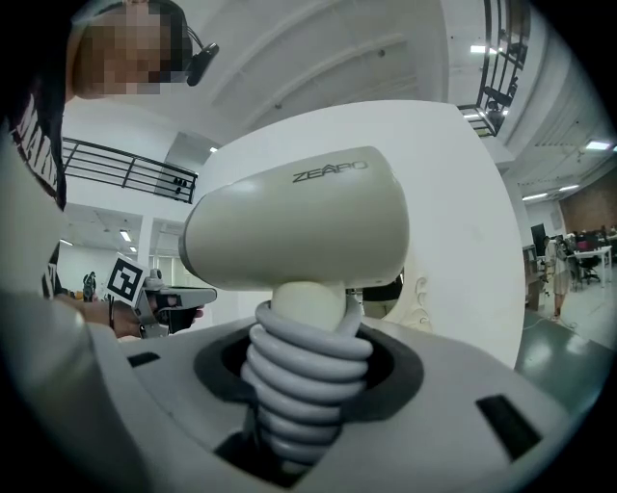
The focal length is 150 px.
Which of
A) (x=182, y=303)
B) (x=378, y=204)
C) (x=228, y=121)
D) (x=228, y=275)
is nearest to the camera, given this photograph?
(x=378, y=204)

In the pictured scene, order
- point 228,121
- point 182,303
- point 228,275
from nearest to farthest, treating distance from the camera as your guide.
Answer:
1. point 228,275
2. point 182,303
3. point 228,121

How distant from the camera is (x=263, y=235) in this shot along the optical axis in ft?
0.24

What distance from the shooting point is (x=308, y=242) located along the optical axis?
68 millimetres

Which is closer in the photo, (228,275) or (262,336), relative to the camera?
(262,336)

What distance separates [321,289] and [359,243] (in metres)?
0.03

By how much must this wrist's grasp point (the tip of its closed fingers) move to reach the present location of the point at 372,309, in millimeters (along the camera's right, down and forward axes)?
(301, 246, 492)

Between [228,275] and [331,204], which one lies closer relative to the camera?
[331,204]

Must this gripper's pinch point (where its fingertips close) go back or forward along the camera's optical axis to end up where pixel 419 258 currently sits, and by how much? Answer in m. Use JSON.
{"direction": "forward", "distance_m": 0.384}

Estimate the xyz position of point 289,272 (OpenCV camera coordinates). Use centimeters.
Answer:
(-1.0, 1.6, 7.8)

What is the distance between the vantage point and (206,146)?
330.8 centimetres

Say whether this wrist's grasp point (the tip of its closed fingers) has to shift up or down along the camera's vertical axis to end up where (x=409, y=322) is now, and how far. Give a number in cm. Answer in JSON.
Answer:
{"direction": "down", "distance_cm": 26.2}

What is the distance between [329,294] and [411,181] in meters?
0.70

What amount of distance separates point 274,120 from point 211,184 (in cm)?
327.3

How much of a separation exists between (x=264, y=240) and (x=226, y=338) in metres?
0.06

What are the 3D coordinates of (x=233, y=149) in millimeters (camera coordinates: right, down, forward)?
(-1024, -1305, 1664)

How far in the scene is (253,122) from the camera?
3501 millimetres

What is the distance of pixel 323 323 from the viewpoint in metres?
0.07

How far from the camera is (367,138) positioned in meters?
0.66

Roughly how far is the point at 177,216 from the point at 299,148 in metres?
2.91

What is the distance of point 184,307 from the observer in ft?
0.64

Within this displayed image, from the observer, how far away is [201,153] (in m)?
3.45

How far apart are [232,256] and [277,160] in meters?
1.20

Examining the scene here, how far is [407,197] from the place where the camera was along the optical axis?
538mm

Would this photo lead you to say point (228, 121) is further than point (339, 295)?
Yes

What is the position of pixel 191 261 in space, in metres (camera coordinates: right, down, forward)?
(-0.087, 0.013, 0.091)

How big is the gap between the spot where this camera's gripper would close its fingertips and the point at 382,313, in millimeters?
629
